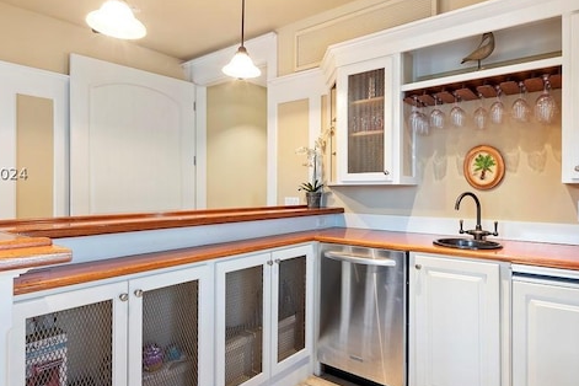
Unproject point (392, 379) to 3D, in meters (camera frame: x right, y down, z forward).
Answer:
(0.60, 1.07, 2.20)

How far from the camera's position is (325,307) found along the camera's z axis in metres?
2.48

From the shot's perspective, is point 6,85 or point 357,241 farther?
point 6,85

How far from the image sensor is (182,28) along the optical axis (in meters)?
3.69

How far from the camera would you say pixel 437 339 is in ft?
6.62

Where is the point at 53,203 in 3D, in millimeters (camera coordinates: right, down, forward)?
(-2043, 82, 3445)

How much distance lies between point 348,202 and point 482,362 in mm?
1557

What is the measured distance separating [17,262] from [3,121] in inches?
121

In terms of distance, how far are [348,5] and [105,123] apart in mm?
2481

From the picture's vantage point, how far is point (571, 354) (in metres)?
1.61

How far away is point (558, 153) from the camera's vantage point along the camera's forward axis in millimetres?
2113

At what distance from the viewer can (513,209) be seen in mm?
2299

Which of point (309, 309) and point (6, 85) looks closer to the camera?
point (309, 309)

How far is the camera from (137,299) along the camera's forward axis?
163 centimetres

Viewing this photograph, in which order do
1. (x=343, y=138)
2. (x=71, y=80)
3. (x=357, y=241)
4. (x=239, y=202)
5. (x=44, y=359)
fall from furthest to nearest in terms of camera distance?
(x=239, y=202)
(x=71, y=80)
(x=343, y=138)
(x=357, y=241)
(x=44, y=359)

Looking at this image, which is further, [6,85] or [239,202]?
[239,202]

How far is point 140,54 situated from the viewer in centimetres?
412

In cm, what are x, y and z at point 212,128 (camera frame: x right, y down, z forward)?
(-90, -77, 450)

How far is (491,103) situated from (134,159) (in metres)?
3.25

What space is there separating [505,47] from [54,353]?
110 inches

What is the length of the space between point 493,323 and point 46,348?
191 centimetres

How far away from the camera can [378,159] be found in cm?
259

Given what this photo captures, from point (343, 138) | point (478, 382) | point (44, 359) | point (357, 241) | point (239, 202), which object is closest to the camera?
point (44, 359)
